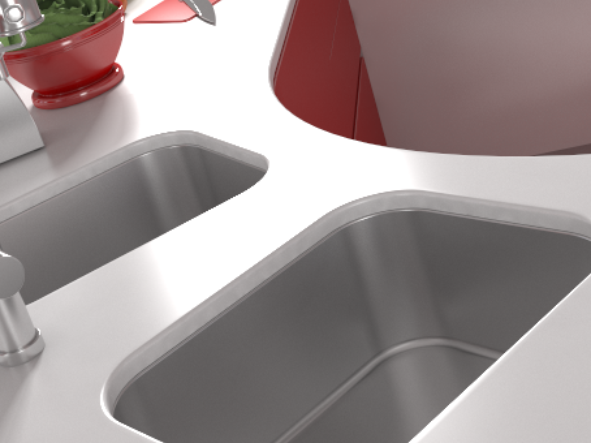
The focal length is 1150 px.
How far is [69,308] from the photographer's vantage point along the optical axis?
46.1 inches

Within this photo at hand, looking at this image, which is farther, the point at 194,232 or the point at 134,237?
the point at 134,237

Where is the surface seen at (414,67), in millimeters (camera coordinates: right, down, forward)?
(303, -396, 2984)

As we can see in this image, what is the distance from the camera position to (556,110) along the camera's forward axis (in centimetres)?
301

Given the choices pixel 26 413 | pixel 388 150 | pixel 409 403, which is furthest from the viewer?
pixel 388 150

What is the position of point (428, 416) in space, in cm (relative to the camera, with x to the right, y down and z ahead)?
(13, 19, 117)

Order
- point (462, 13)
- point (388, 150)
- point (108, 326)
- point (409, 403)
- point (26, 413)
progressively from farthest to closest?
point (462, 13)
point (388, 150)
point (409, 403)
point (108, 326)
point (26, 413)

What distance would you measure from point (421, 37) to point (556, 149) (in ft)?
1.52

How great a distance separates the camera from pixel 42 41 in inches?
68.8

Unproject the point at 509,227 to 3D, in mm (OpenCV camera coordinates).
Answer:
(203, 5, 1134)

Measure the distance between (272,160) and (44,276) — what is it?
0.38 metres

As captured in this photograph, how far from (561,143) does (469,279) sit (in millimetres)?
1924

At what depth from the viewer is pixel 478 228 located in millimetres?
1164

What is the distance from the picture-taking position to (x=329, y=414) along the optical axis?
1215 mm

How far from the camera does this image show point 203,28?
6.63ft

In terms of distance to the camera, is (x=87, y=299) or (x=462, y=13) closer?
(x=87, y=299)

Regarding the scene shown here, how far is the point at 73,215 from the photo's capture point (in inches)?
60.9

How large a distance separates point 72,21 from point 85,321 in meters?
0.78

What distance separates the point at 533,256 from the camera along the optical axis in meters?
1.13

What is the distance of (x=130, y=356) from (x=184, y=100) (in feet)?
2.27

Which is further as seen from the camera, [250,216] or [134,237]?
[134,237]

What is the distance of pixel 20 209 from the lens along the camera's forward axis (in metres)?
1.51

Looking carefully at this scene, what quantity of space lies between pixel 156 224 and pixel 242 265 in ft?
1.60
